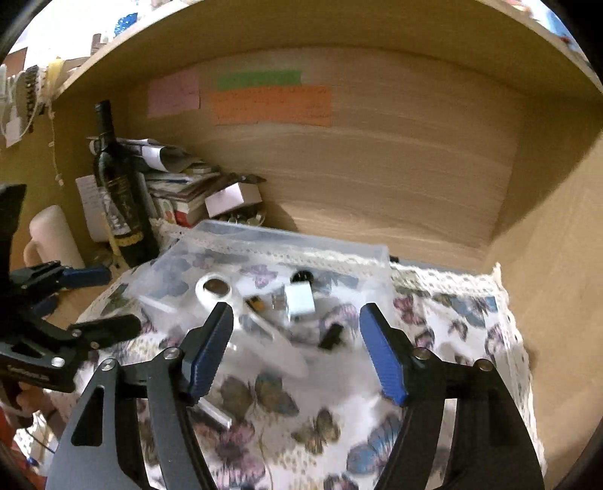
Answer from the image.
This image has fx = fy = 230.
Seen from the camera, which is farther off, point column 318, row 328 or point column 450, row 196? point column 450, row 196
Looking at this photo, what's the depth of point column 395, row 395? 6.2 cm
Report the point-to-point distance between point column 259, row 273 and point column 318, row 328. 12.5 cm
depth from camera for point column 379, row 63 23.4 cm
